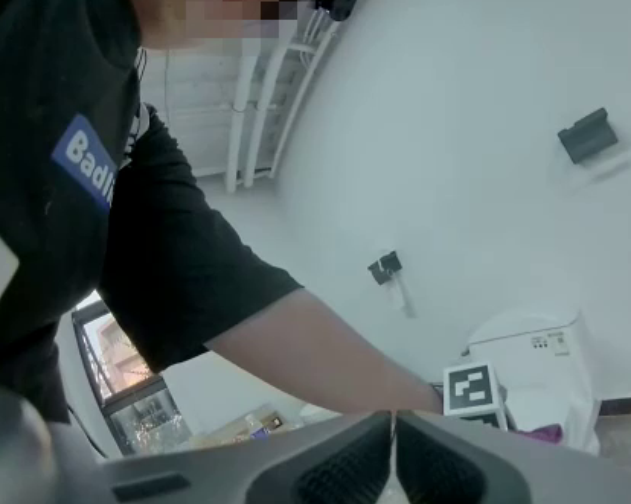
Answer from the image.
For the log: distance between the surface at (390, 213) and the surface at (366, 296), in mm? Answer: 638
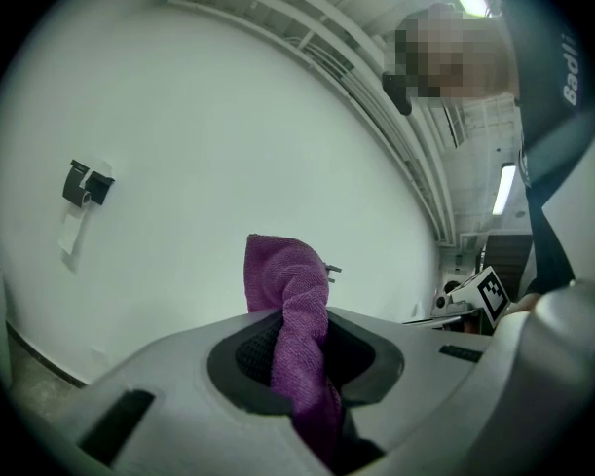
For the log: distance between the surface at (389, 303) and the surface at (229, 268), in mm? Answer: 1559
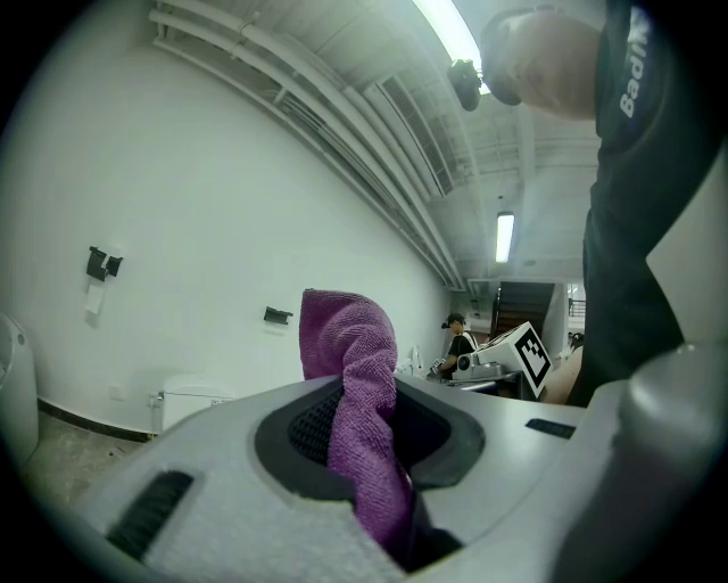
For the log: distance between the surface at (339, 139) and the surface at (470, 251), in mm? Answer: 2688
